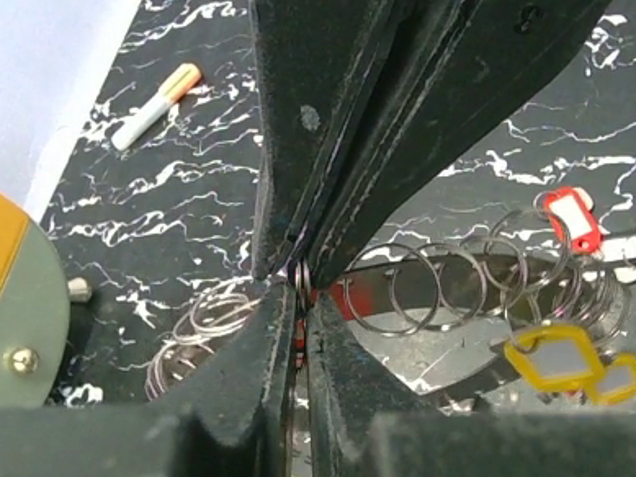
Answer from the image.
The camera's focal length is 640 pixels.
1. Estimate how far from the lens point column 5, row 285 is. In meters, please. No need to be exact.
The camera is 0.50m from point column 5, row 285.
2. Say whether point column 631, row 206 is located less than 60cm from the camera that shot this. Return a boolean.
true
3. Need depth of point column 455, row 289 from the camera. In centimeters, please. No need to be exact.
Estimated at 41cm.
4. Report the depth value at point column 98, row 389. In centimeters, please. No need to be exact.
Around 53cm.
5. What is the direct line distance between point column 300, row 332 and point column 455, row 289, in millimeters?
About 296mm.
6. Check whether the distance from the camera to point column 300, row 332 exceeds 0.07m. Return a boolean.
true
